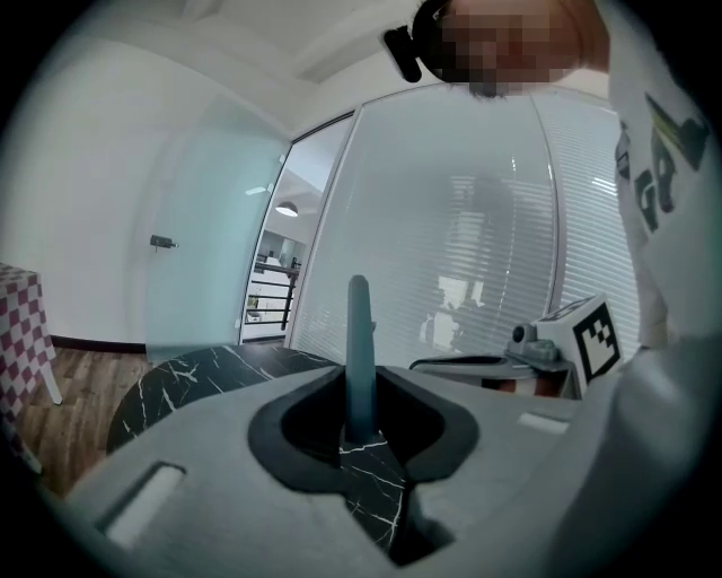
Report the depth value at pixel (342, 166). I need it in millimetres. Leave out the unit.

930

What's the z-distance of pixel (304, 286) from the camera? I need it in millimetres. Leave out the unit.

965

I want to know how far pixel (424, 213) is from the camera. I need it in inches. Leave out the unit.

24.7

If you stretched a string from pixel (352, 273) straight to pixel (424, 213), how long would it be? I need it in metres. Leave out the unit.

0.408

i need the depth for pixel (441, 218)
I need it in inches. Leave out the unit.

23.3

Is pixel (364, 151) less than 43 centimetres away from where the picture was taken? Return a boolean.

False

